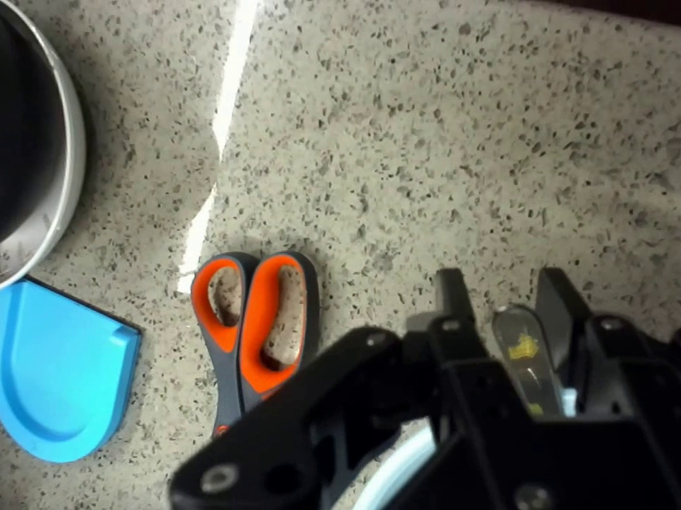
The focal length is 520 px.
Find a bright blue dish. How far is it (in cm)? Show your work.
Pixel: (60, 376)
Edges: (38, 458), (71, 296)
Size in pixels = √((71 - 38)² + (458 - 296)²) = 165 px
Real size ≈ 10.4 cm
Depth = focal length · real size / size in pixels = 520 · 10.4 / 165 = 32.8 cm
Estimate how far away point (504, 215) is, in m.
0.24
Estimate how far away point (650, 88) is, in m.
0.22
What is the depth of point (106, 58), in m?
0.30
